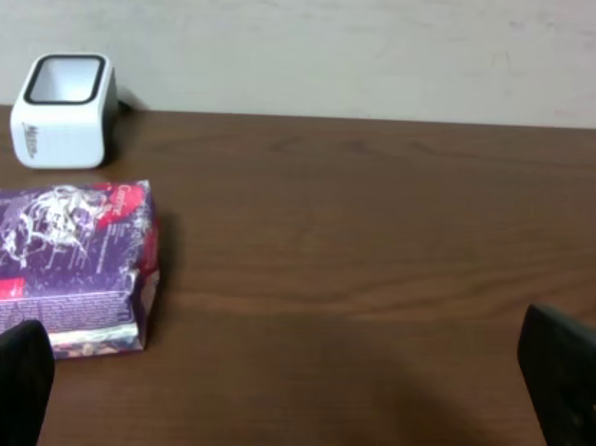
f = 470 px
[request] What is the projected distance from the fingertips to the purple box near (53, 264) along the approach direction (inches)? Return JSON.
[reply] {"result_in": 6.0}
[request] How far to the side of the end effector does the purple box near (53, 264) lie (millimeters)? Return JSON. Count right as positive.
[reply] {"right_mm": -129}
